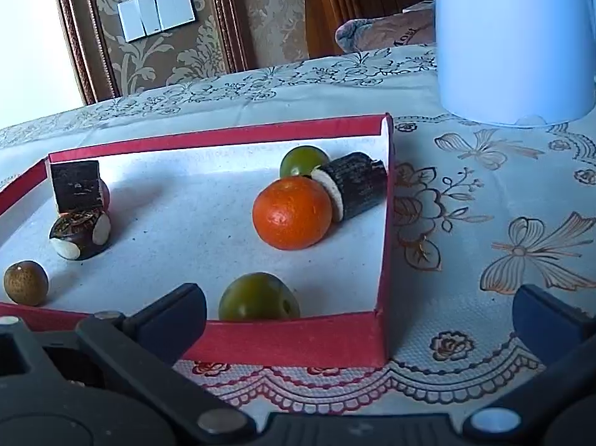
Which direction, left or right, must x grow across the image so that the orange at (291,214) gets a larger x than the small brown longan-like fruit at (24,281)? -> right
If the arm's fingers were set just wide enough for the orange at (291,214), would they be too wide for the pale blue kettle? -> no
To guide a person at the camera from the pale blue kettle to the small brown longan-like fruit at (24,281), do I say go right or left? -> left
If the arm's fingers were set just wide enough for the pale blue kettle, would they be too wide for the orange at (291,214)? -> yes
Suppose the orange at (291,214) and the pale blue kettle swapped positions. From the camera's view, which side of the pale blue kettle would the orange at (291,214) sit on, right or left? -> right
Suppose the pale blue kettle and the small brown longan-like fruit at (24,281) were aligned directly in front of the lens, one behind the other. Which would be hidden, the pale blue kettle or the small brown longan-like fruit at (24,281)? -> the pale blue kettle
